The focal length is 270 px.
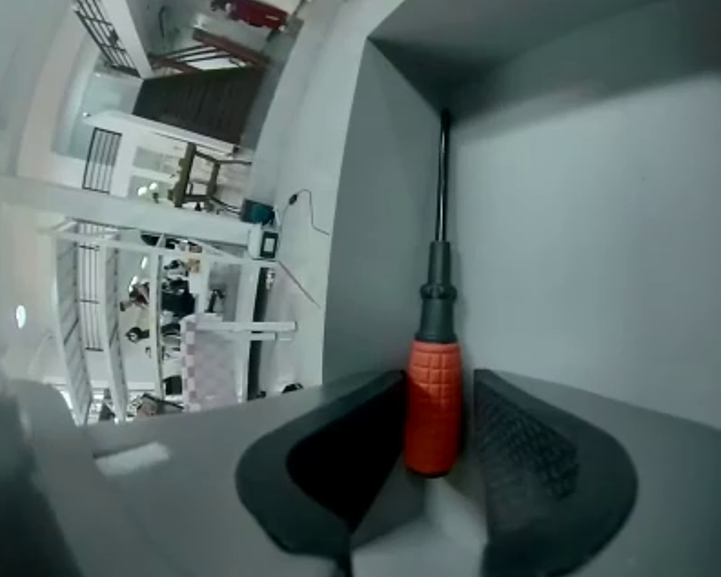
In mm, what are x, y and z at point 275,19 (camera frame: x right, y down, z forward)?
(-1509, -3714, 2924)

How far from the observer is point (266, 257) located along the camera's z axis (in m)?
2.565

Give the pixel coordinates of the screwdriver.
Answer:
(437,306)

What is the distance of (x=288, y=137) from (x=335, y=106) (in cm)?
105.1

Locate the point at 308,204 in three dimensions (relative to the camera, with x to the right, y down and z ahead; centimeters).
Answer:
(-39.9, -60.6, 202.3)

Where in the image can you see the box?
[625,235]

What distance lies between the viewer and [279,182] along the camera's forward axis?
2.710 m

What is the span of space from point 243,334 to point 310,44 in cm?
287.9

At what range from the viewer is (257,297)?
9.549 ft

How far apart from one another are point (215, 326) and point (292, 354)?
2.156 feet

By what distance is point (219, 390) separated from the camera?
222.1 centimetres

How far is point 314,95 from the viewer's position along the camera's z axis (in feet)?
7.232

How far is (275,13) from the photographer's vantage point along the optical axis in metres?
2.835

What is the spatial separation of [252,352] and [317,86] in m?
2.849

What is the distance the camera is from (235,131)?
13.853 feet

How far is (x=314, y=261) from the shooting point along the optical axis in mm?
1880
